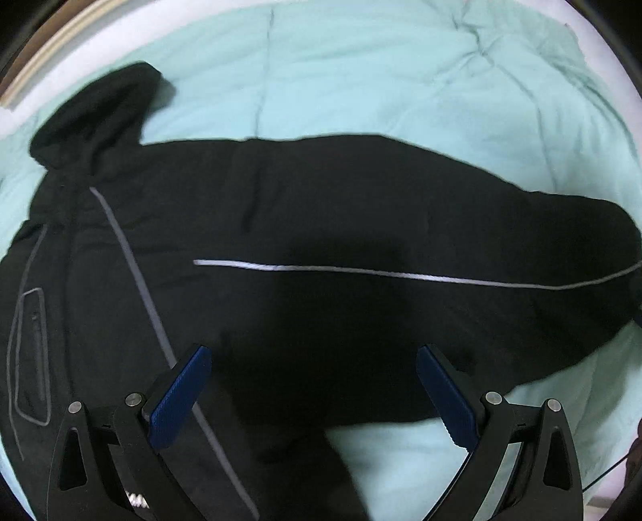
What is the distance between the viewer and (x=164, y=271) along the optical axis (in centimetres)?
17.6

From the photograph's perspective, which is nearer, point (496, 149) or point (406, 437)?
point (406, 437)

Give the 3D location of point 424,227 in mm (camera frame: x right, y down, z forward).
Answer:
(88, -36, 189)

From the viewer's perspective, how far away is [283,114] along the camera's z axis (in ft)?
0.86

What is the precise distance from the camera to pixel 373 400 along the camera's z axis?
0.511 ft

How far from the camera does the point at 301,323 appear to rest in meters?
0.17

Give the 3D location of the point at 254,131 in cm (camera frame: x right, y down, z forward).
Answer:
(-7.5, -16.9, 25.7)

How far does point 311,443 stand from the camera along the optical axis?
0.15 m

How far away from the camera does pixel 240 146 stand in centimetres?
21.8

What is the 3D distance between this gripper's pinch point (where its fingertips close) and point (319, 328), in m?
0.04

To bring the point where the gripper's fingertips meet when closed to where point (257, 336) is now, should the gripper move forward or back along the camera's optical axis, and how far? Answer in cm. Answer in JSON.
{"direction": "forward", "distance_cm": 3.4}

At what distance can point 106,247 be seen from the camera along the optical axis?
0.589ft

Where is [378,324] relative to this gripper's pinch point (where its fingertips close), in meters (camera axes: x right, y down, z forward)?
(0.043, 0.002, 0.037)

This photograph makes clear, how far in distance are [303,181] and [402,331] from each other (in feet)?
0.47

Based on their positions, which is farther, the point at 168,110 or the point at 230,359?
the point at 168,110

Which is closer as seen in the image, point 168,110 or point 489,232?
point 489,232

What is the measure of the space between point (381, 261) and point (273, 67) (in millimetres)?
352

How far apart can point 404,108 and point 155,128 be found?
342mm

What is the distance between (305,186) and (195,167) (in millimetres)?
114

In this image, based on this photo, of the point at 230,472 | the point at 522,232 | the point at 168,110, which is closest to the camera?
the point at 230,472

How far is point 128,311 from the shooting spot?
166mm

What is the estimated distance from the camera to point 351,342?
0.536 ft

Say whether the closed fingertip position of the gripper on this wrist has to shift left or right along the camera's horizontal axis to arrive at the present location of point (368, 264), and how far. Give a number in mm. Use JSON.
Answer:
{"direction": "right", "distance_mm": 37}

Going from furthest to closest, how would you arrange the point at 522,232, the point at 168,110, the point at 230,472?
the point at 168,110 > the point at 522,232 > the point at 230,472

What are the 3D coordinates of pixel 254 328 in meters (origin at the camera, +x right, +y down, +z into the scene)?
(-0.043, 0.039, 0.166)

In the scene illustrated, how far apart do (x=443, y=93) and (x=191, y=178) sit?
34.2 cm

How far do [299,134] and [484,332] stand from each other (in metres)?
0.27
